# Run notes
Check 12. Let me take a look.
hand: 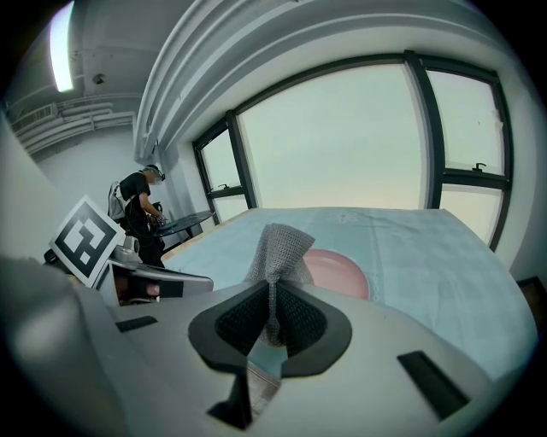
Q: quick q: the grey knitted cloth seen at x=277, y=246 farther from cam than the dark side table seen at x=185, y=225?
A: no
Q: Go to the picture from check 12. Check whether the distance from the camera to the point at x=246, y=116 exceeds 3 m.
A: no
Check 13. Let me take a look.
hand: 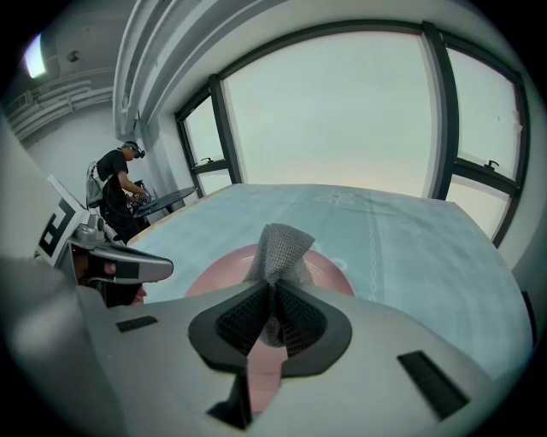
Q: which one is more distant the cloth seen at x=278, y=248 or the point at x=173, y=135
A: the point at x=173, y=135
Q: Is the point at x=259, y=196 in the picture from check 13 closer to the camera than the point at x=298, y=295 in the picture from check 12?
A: no
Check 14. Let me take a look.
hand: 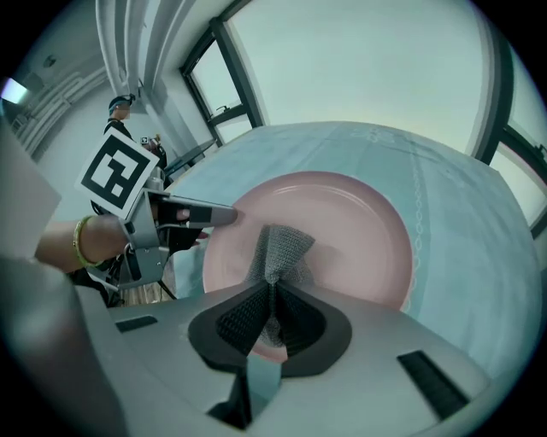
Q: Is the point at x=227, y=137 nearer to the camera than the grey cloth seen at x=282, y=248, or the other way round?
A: the grey cloth seen at x=282, y=248
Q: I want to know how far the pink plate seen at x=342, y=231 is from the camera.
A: 0.17 m
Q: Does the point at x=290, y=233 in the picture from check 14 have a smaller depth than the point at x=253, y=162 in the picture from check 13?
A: yes
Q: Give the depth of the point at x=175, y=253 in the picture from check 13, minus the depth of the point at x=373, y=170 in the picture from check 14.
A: 0.09 m
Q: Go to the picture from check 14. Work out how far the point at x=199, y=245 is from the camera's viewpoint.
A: 0.23 m
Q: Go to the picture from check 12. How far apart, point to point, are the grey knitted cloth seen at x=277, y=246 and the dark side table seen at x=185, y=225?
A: 1.52 m
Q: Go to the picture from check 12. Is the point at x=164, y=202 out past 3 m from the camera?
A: no
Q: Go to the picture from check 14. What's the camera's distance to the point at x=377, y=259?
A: 0.12 m
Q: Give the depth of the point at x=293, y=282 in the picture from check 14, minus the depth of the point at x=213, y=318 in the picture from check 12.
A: 0.04 m
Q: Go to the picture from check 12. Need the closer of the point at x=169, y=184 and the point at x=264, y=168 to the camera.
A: the point at x=264, y=168
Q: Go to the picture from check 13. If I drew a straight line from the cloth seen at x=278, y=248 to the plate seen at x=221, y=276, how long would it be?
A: 0.18 m
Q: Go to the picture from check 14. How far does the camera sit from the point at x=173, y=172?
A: 1.04 m
